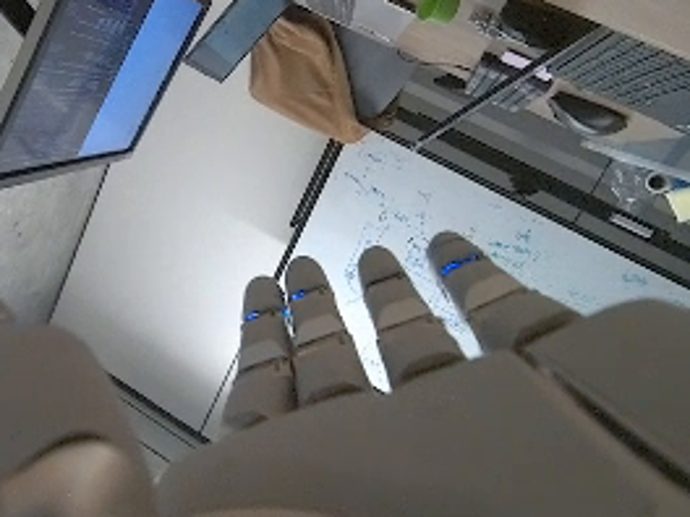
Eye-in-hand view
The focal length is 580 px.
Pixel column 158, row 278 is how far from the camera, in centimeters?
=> 248.0 centimeters
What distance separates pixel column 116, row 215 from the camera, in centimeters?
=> 246.8 centimeters
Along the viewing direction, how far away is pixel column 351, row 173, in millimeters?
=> 2131 millimeters
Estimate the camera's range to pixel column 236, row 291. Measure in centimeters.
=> 245.2 centimeters
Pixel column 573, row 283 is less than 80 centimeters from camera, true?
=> nope
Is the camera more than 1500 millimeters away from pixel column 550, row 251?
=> yep
